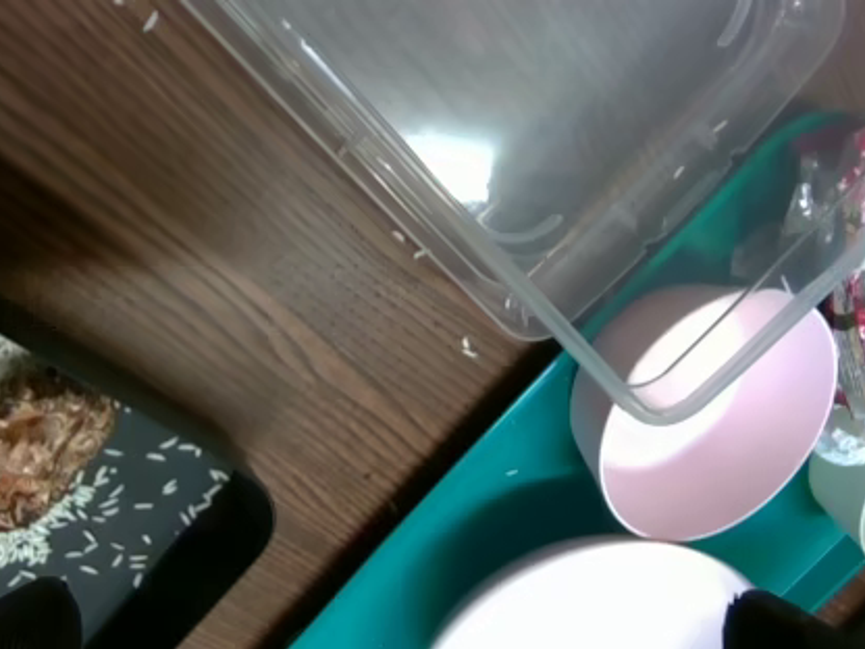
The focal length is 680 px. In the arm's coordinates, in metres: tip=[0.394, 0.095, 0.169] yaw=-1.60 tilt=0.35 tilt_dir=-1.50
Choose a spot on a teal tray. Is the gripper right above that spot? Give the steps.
Teal tray: at (514, 500)
Where the gripper would land: (239, 283)
Gap right in the image ≈ 0.120 m
Gap up in the image ≈ -0.120 m
Image right, in the arm's axes = (cos(yaw), sin(yaw)) = (cos(-1.60), sin(-1.60)) = (-0.029, -1.000)
Image up, in the arm's axes = (-sin(yaw), cos(yaw)) = (1.000, -0.029)
Move = gap right * image right + gap up * image up = 0.120 * (-0.029, -1.000) + (-0.120) * (1.000, -0.029) = (-0.123, -0.117) m
New position = tip + move = (0.394, 0.095) + (-0.123, -0.117) = (0.271, -0.022) m
Distance to move = sqrt((-0.123)^2 + (-0.117)^2) = 0.170 m
Lined up (within 0.02 m)? 0.170 >= 0.02, so no
